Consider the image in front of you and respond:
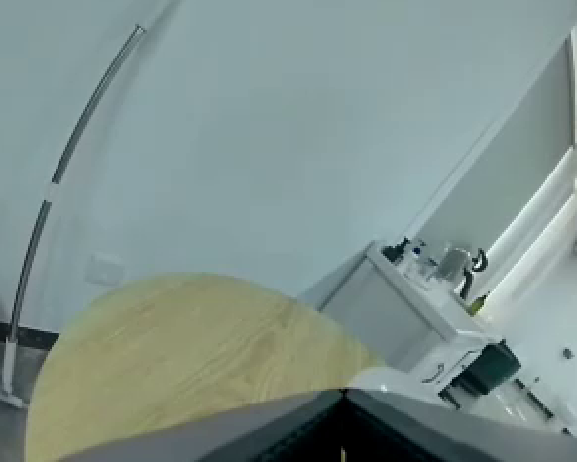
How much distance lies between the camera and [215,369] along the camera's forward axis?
0.983ft

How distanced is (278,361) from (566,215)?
341.8 cm

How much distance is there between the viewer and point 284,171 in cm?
78.7

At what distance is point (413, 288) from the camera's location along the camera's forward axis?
0.935 metres

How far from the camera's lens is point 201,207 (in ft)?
2.468

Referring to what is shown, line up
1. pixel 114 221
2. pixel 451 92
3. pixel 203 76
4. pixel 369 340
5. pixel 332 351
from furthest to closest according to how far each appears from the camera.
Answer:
1. pixel 369 340
2. pixel 451 92
3. pixel 114 221
4. pixel 203 76
5. pixel 332 351

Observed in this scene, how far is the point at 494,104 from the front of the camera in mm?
945

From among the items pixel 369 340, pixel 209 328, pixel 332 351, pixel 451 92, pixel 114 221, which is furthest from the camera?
pixel 369 340

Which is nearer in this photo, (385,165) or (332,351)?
(332,351)

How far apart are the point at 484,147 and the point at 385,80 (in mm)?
651

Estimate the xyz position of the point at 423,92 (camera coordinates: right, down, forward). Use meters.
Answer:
(0.394, -0.429, 0.803)

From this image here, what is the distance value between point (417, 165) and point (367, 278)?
0.454 m

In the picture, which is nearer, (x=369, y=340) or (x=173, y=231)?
(x=173, y=231)

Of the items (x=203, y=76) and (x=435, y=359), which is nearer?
(x=203, y=76)

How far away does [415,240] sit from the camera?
1066mm

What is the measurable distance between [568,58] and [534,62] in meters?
0.716

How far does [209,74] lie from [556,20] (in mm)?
1382

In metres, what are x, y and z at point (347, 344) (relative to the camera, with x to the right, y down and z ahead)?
(0.102, 0.202, 0.501)

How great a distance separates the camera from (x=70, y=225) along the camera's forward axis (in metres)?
0.638

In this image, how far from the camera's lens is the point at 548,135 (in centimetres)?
148.5

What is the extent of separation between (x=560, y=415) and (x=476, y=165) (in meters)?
4.740

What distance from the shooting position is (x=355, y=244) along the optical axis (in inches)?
41.77

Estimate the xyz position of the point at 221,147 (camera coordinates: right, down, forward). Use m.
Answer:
(-0.158, -0.192, 0.690)
